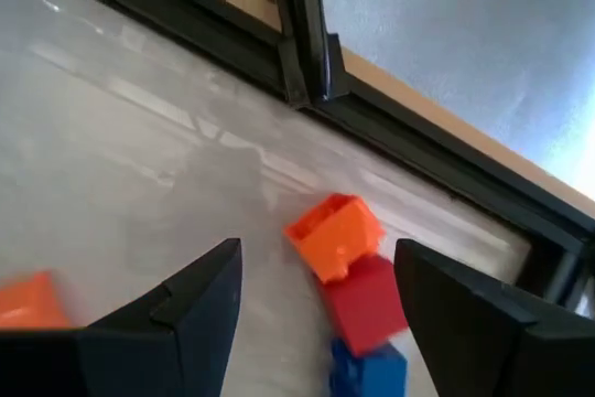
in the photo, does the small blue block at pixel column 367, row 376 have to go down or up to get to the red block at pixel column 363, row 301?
up
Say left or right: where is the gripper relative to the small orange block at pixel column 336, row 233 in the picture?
left
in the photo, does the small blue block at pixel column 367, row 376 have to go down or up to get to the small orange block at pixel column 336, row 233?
up
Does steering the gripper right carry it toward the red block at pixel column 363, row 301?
yes
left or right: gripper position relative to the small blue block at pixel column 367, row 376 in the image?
left
